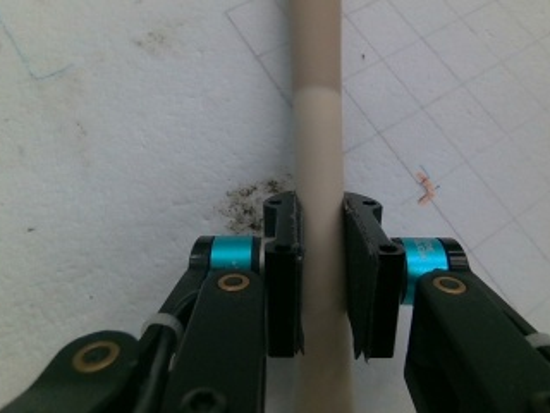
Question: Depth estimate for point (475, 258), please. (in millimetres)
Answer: 114

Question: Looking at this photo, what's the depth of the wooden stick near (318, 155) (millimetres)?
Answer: 94

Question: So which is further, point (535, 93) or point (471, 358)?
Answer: point (535, 93)

